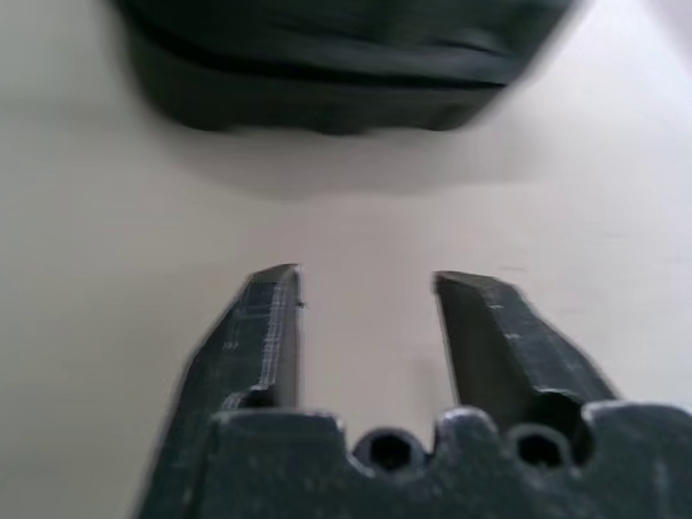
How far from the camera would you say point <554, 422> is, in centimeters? 7 centimeters.
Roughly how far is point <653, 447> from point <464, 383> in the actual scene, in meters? About 0.03 meters, straight-line.
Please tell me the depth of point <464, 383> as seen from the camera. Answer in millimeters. 87 millimeters, roughly.
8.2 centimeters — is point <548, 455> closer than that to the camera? Yes
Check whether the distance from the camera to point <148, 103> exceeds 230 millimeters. No
